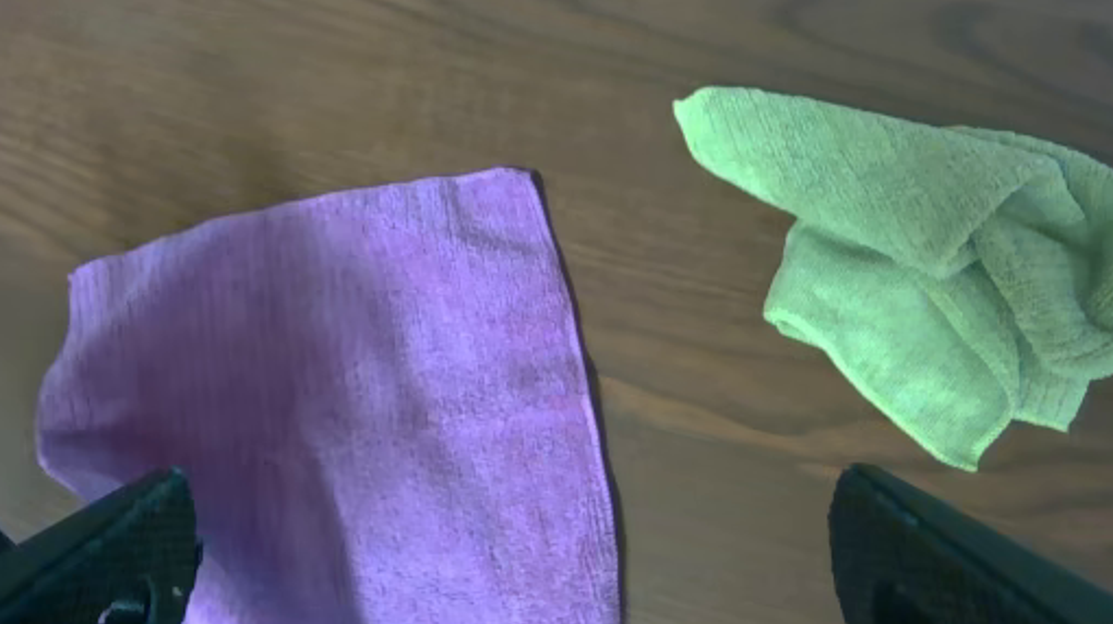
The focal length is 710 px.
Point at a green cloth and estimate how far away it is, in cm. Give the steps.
Position in the image: (991, 276)
Edges: (762, 92), (1112, 374)
Apparent span = √((1112 - 762)² + (374 - 92)²) = 449 px
Real span ≈ 20.9 cm
Distance from the camera = focal length × real span / apparent span = 710 × 20.9 / 449 = 33.0 cm
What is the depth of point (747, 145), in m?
0.38
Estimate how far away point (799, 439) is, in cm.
36.3
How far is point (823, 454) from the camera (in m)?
0.36
